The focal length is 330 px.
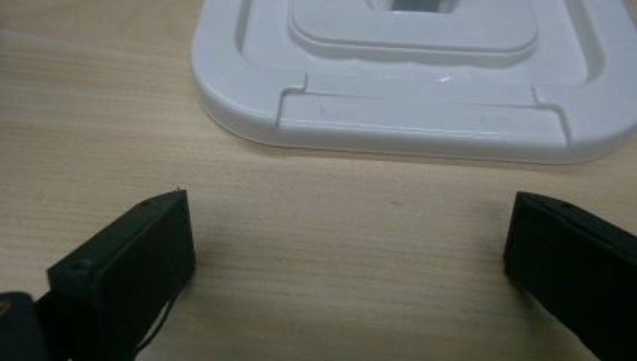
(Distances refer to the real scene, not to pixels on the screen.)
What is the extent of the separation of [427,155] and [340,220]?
0.038 meters

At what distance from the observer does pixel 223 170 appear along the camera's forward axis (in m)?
0.110

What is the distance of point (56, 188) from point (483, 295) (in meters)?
0.137

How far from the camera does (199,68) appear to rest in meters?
0.114

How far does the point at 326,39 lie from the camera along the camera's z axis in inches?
4.83

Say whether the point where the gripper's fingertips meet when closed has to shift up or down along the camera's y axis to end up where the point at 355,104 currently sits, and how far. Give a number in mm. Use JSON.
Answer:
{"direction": "up", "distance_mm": 32}

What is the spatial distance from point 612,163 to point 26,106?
213mm

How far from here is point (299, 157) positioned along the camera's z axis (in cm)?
11.2

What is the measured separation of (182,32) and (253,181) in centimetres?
8.2

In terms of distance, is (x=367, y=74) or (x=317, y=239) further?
(x=367, y=74)

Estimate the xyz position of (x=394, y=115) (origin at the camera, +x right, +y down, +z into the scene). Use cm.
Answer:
(2.5, -2.1, 10.7)

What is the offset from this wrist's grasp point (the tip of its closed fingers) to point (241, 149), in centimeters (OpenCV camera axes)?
(-3.6, -1.7, 0.1)

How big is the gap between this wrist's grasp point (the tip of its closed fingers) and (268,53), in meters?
0.064

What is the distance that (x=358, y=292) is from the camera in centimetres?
9.1

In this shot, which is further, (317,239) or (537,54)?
(537,54)

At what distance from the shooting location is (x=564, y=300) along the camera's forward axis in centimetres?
6.7

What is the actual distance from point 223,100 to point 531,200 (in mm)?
93

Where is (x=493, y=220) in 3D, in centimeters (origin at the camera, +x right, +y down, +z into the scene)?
(5.5, 1.3, 10.1)

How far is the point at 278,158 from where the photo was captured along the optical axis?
0.367ft

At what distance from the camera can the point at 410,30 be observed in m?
0.125

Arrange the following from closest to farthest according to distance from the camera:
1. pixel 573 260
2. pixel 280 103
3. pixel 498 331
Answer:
pixel 573 260 → pixel 498 331 → pixel 280 103

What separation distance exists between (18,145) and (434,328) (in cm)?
15.0

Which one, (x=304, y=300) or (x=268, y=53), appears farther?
(x=268, y=53)

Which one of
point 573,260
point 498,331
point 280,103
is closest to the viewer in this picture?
point 573,260

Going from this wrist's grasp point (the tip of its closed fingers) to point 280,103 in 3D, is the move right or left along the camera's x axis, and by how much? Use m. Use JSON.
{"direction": "left", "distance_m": 0.021}

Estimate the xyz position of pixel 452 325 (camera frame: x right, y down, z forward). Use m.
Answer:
(0.036, 0.039, 0.087)

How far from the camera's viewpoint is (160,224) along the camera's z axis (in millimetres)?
66
